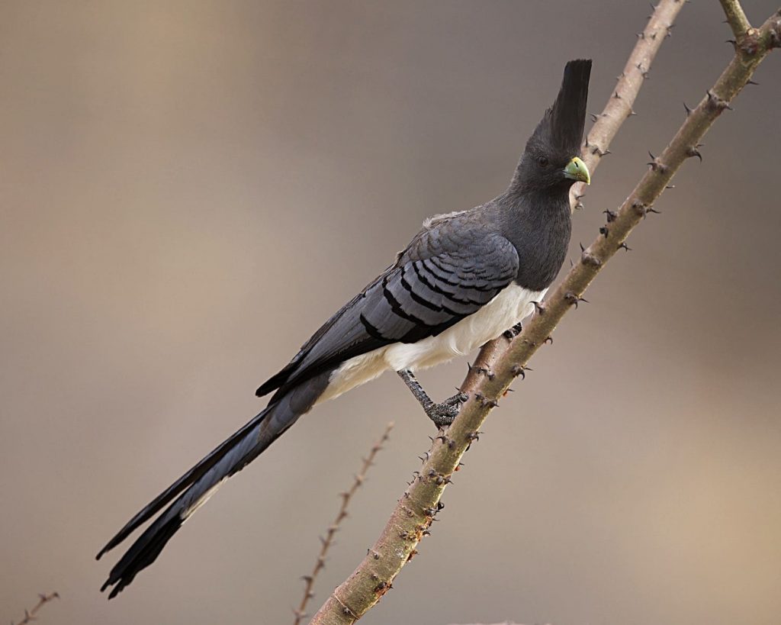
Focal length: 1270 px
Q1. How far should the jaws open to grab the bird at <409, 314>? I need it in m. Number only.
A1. 0.101

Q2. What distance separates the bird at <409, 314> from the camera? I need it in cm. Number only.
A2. 85.9

